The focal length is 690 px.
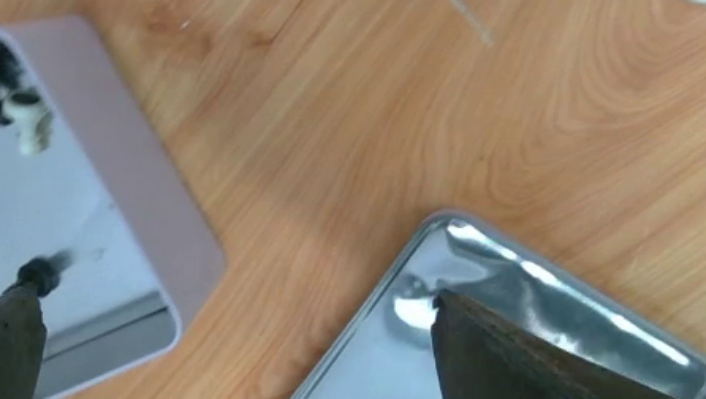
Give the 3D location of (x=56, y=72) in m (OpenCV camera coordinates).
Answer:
(-0.090, -0.039, 0.197)

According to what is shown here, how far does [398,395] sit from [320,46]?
0.132 m

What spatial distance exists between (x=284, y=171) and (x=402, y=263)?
0.052m

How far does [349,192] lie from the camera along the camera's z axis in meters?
0.241

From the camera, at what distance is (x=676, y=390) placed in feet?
0.813

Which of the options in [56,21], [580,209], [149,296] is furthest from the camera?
[149,296]

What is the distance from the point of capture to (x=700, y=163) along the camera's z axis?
0.741 feet

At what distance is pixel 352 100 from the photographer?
0.231 metres

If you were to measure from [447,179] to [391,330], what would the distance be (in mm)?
60

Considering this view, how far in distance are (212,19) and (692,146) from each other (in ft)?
0.507

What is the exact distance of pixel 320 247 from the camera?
0.816 ft

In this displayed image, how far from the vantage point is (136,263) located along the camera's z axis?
0.851ft

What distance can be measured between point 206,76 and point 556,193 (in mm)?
122

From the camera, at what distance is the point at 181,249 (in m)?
0.224

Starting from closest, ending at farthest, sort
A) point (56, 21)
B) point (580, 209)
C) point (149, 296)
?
point (56, 21) → point (580, 209) → point (149, 296)

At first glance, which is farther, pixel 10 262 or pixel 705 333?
pixel 10 262

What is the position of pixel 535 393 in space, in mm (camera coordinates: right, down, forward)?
(26, 28, 103)

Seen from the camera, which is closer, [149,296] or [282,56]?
[282,56]

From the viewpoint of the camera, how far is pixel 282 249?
25.1cm

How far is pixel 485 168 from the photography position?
9.19 inches

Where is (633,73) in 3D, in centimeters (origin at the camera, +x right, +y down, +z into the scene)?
(8.2, -3.7, 22.0)

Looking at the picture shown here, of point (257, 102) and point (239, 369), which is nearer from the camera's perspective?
point (257, 102)

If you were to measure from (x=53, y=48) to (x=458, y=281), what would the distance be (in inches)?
6.09
